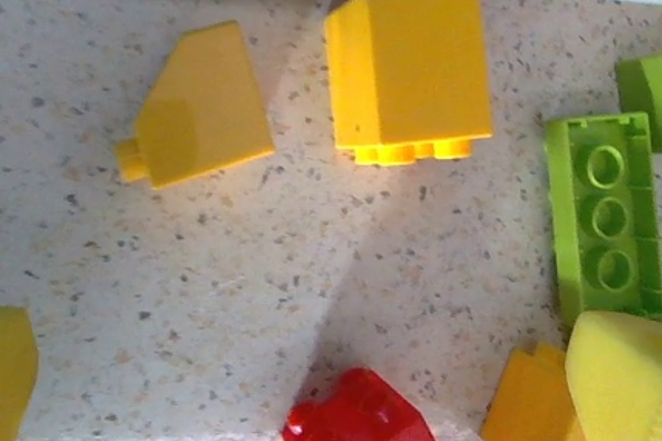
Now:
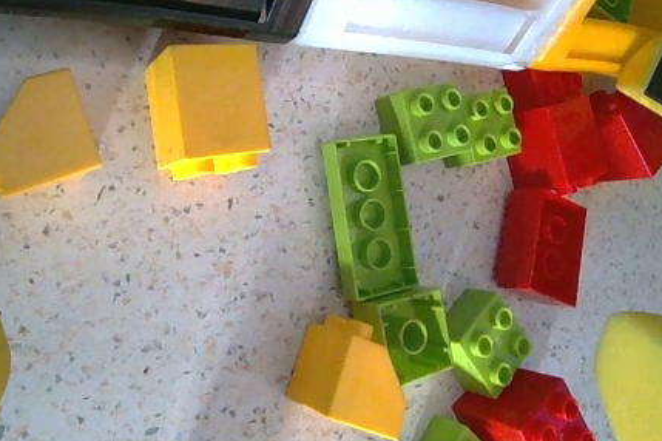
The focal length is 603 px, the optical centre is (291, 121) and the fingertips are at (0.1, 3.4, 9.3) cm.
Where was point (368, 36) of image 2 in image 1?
out of view
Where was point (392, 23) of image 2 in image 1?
out of view
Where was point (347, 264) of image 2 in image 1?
[572, 281]
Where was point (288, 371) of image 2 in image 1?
[484, 405]
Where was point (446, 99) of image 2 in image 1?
out of view
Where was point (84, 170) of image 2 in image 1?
[254, 155]
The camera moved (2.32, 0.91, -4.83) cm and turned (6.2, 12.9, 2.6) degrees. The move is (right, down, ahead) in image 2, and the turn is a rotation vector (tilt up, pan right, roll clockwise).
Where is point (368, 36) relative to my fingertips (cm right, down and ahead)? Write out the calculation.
Match in image 1: out of view, so can't triangulate
Estimated depth: about 22.9 cm
Right of the camera = (x - centre x) * depth / focal length = (368 - 291) * 22.9 / 603 = 2.9 cm
Down from the camera = (y - centre y) * depth / focal length = (36 - 121) * 22.9 / 603 = -3.2 cm
Offset = (right, down, depth) - fingertips = (2.9, -3.2, 22.9) - (0.1, 3.4, 9.3) = (2.8, -6.6, 13.6) cm
If I closed now, would that point be between the fingertips? no
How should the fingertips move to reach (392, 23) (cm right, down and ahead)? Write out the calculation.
Match in image 1: out of view, so can't triangulate
Estimated depth: about 23.1 cm
Right of the camera = (x - centre x) * depth / focal length = (392 - 291) * 23.1 / 603 = 3.9 cm
Down from the camera = (y - centre y) * depth / focal length = (23 - 121) * 23.1 / 603 = -3.8 cm
Offset = (right, down, depth) - fingertips = (3.9, -3.8, 23.1) - (0.1, 3.4, 9.3) = (3.8, -7.2, 13.8) cm
If I closed now, would that point be between the fingertips? no
